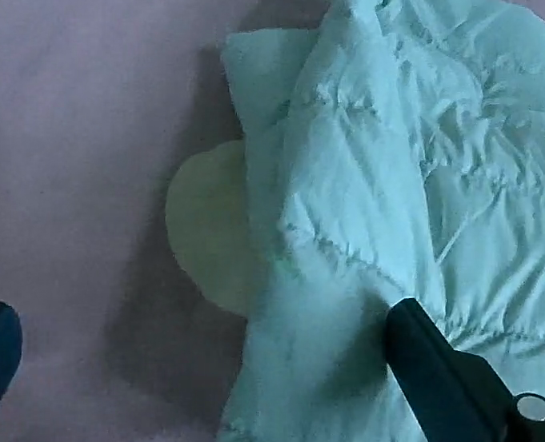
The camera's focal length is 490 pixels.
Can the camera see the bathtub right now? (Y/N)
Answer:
N.
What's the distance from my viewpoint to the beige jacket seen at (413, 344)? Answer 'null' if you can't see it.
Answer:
null
Give me the depth of point (358, 213).
Answer:
Around 0.14 metres.
Where in the image do you see the pale blue quilted puffer jacket, and how far from the camera (in metres)? Answer 'null' if you can't see it.
Answer:
(509, 219), 0.18 metres
